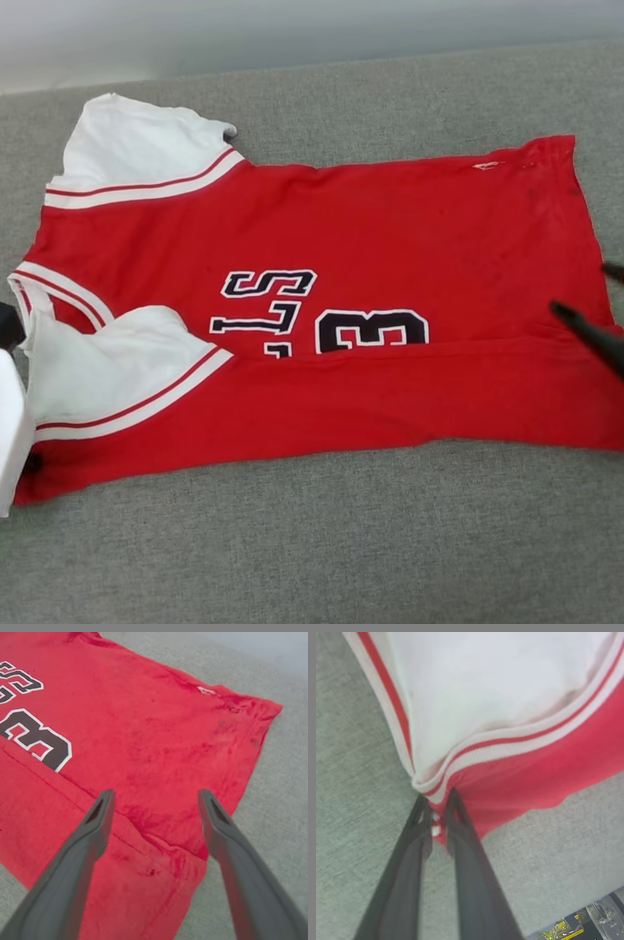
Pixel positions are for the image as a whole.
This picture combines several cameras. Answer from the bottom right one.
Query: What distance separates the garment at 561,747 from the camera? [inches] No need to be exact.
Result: 4 inches
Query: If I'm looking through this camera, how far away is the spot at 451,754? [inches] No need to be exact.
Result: 3 inches
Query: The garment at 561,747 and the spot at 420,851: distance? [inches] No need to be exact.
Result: 3 inches
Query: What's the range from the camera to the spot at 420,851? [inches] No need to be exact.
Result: 3 inches
